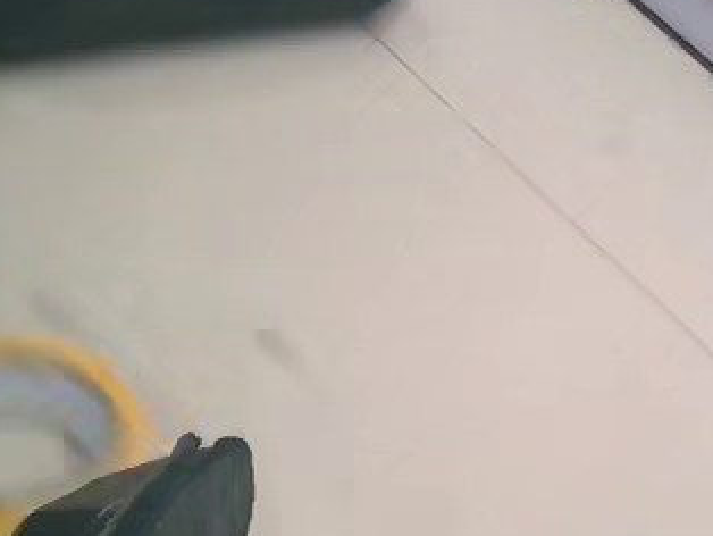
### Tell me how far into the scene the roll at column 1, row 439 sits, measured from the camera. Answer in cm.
18.6 centimetres, roughly.

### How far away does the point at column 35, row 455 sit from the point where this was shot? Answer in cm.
Somewhere near 18.8 centimetres.

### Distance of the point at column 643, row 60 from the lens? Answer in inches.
That's 18.7 inches.

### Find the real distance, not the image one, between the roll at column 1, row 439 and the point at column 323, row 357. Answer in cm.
roughly 8.3 centimetres

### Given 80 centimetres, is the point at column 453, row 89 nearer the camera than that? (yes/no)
yes

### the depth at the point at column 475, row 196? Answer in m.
It's about 0.325 metres away.

